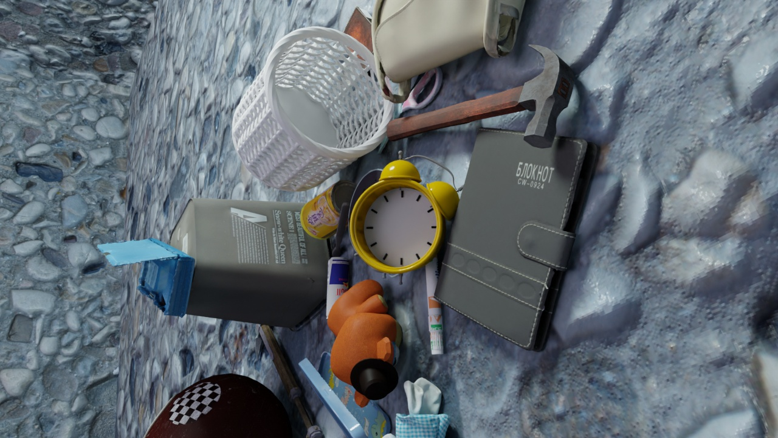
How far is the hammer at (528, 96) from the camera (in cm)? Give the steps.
Edge pixels: (386, 126), (555, 135)
Actual size across the view ≈ 19.7 cm
Apparent size = √((555 - 386)² + (135 - 126)²) = 169 px
Focal length ≈ 560 px
Distance from the camera = focal length × actual size / apparent size = 560 × 19.7 / 169 = 65.3 cm
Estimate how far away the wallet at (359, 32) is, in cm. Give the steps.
Edge pixels: (343, 30), (372, 51)
Actual size across the view ≈ 5.7 cm
Apparent size = √((372 - 343)² + (51 - 30)²) = 36 px
Distance from the camera = focal length × actual size / apparent size = 560 × 5.7 / 36 = 88.7 cm
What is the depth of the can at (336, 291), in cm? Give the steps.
Edge pixels: (330, 258), (326, 319)
Actual size across the view ≈ 9.3 cm
Apparent size = √((330 - 326)² + (319 - 258)²) = 61 px
Distance from the camera = focal length × actual size / apparent size = 560 × 9.3 / 61 = 85.4 cm
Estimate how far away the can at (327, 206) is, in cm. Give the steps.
Edge pixels: (342, 180), (315, 238)
Actual size across the view ≈ 10.0 cm
Apparent size = √((342 - 315)² + (238 - 180)²) = 64 px
Distance from the camera = focal length × actual size / apparent size = 560 × 10.0 / 64 = 87.5 cm
